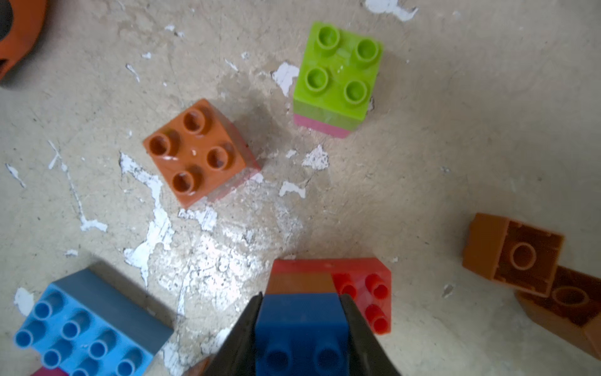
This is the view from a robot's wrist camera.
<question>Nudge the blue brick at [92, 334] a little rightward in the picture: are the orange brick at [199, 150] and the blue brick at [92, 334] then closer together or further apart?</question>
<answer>Closer together</answer>
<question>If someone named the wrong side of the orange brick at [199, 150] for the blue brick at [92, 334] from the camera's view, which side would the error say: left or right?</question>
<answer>Right</answer>
